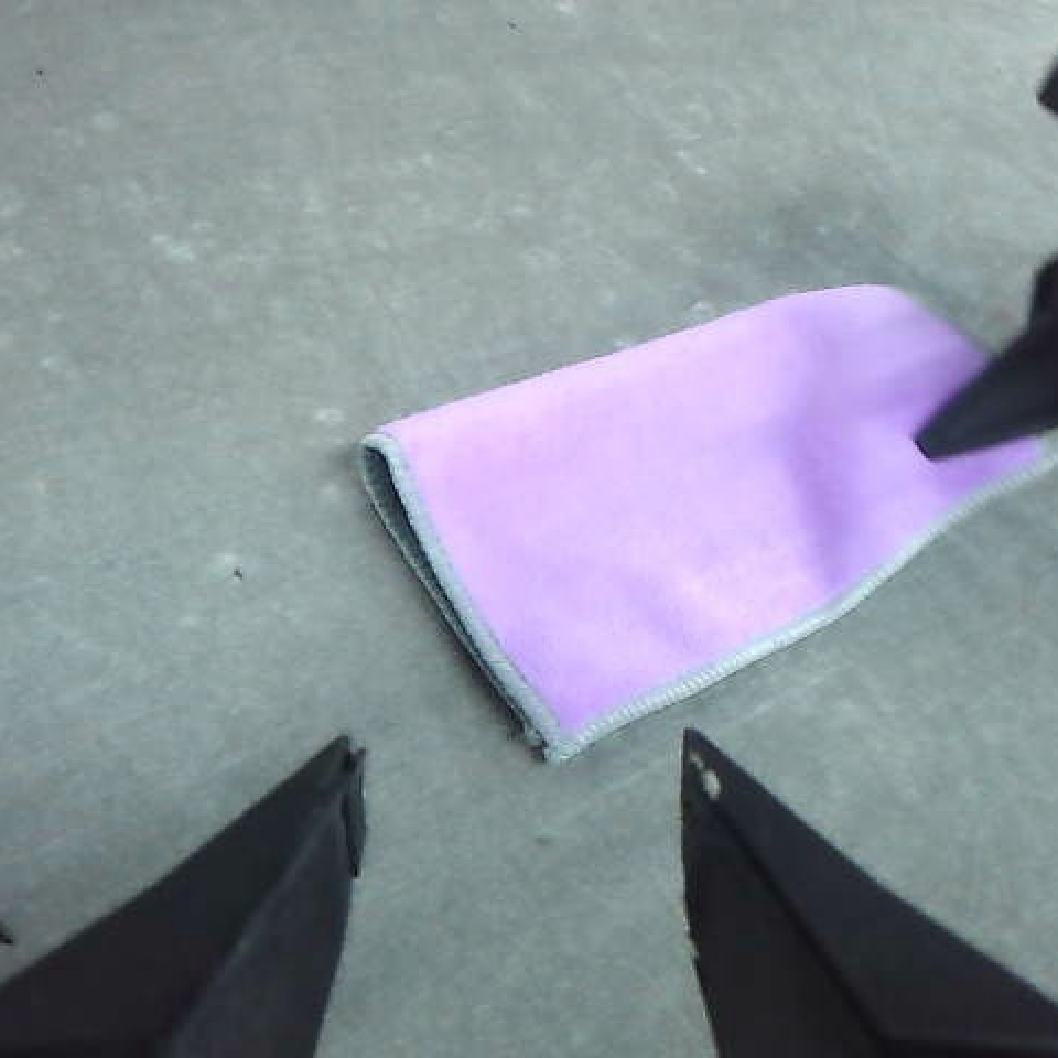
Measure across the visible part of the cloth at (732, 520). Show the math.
Physical size: about 12.7 cm
Endpoints: (642, 345), (793, 639)
Size in the image = sqrt((793 - 642)^2 + (639 - 345)^2) = 331 px
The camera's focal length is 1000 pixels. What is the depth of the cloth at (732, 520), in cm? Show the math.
Distance = focal length * physical size / size in the image = 1000 * 12.7 / 331 = 38.4 cm
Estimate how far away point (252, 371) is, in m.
0.35
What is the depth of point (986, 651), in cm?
36.8
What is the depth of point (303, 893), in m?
0.10
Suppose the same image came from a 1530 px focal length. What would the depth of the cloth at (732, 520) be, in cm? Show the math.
Distance = focal length * physical size / size in the image = 1530 * 12.7 / 331 = 58.7 cm
